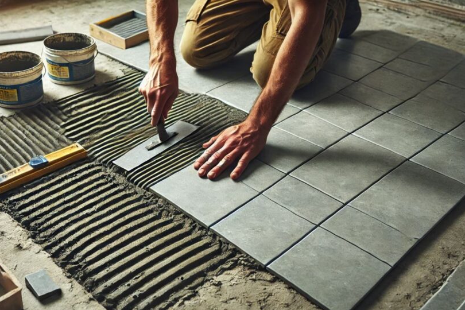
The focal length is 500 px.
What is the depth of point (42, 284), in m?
1.729
